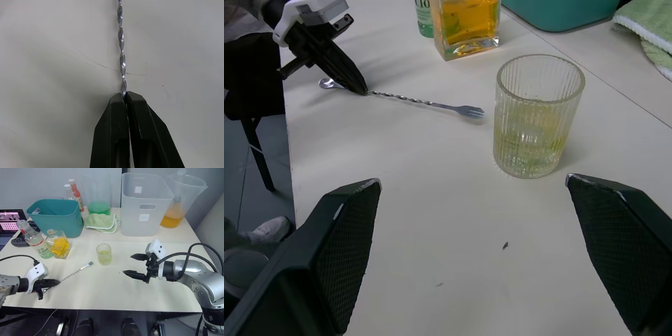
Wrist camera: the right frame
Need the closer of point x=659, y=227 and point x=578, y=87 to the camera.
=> Point x=659, y=227.
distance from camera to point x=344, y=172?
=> Around 28.8 centimeters.
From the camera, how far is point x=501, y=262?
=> Around 21.9 centimeters.
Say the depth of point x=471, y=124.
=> Around 32.0 centimeters.
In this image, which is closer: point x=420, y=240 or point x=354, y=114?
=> Point x=420, y=240.
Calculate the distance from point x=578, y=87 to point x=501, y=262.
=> Around 15.1 centimeters.
